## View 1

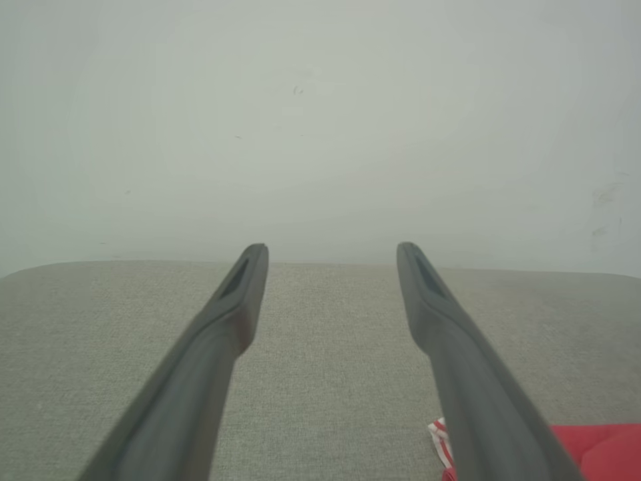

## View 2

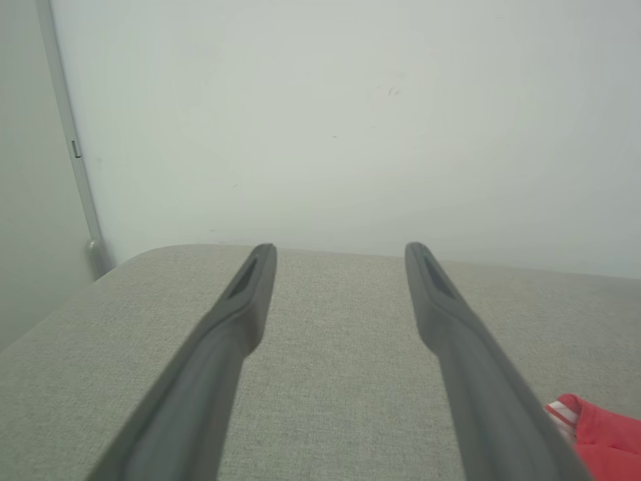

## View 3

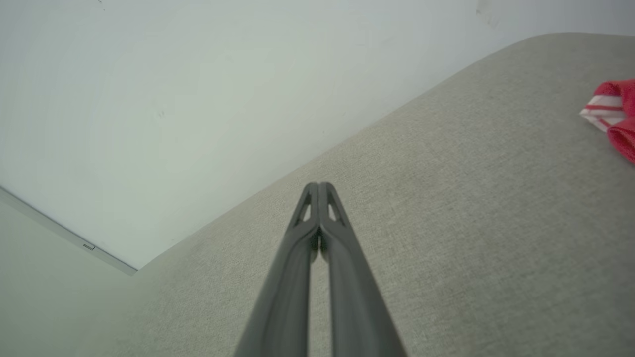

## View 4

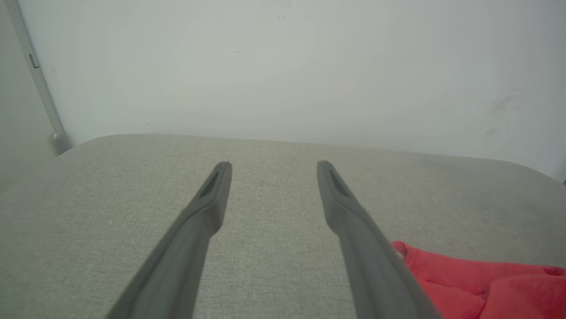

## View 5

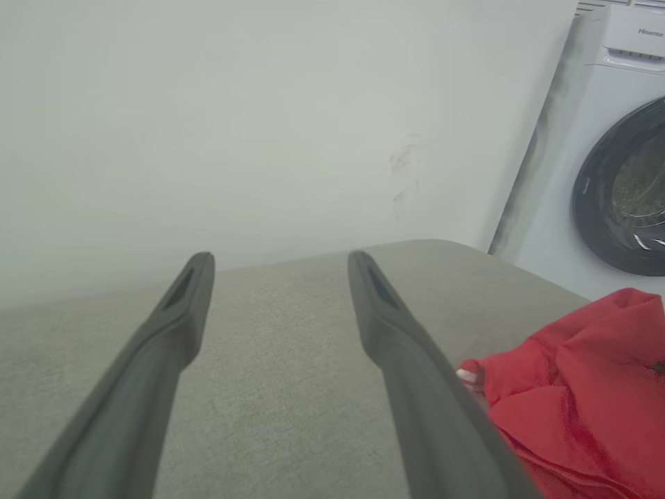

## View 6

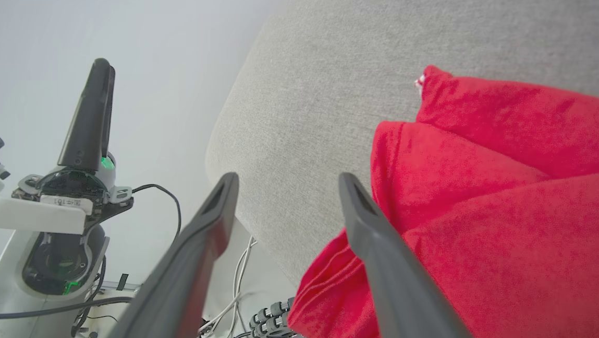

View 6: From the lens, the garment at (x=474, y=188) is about 5.4 in away.
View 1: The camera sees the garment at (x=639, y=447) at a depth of 8.4 in.
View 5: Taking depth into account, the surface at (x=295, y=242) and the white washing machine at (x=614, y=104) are 34.7 in apart.
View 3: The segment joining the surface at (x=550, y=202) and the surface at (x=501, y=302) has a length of 3.2 in.
